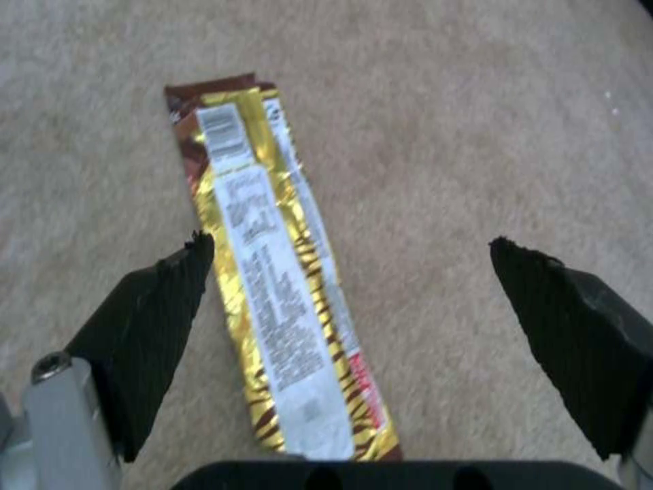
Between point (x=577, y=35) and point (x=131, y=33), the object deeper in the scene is point (x=577, y=35).
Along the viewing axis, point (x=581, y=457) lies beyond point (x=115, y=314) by 6.3in.
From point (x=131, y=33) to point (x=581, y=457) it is 14.9in.
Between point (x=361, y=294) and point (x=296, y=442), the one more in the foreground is point (x=296, y=442).
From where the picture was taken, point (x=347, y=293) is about 8.2in away.
